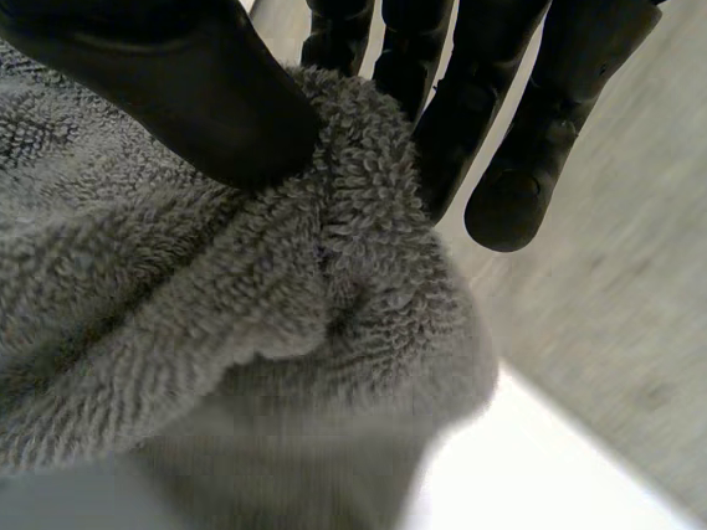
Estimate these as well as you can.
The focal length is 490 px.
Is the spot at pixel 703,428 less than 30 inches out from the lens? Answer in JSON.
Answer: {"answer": true}
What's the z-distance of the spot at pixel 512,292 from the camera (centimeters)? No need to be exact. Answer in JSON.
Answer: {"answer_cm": 55}
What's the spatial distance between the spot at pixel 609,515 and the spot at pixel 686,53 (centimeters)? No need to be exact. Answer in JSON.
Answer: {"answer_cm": 42}
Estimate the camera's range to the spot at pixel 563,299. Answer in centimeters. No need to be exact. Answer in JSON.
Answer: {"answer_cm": 52}
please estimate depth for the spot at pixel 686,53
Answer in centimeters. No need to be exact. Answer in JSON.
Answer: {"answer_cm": 46}
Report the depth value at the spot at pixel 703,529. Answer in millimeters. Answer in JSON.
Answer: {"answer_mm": 447}
